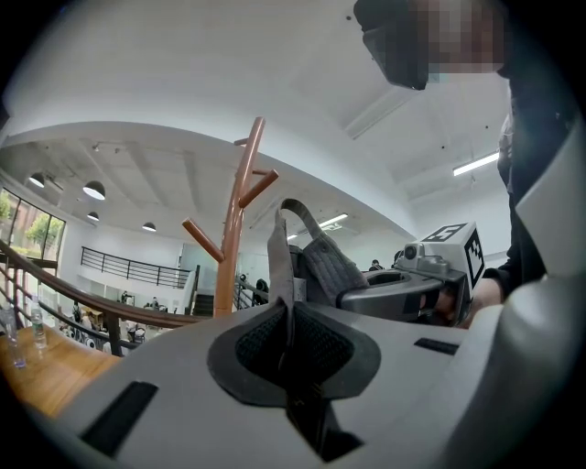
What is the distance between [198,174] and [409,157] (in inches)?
198.84

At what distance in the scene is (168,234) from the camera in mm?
4872

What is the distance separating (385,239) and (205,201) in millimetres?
6354

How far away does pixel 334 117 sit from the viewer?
5.462 feet

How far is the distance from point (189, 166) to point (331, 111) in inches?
137.22

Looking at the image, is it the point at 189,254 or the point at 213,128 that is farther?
the point at 189,254

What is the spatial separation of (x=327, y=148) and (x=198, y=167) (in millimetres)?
3325

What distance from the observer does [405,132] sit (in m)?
1.56

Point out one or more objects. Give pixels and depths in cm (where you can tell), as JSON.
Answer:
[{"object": "railing", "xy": [127, 269]}, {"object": "grey cap", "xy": [321, 261]}, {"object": "brown wooden coat stand", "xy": [237, 228], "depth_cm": 24.4}]

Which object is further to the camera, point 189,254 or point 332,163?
point 189,254

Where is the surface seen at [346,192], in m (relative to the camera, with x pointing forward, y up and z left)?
(1.361, 0.448, -0.578)

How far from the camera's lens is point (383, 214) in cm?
176.4

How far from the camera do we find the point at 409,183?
8.130 feet

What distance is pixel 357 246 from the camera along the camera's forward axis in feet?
15.20

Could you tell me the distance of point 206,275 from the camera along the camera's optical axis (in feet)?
20.49

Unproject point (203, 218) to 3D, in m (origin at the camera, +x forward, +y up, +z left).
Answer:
(5.645, 0.772, 3.960)

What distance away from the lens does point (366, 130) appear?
1618 millimetres

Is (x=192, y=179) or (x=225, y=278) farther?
(x=192, y=179)
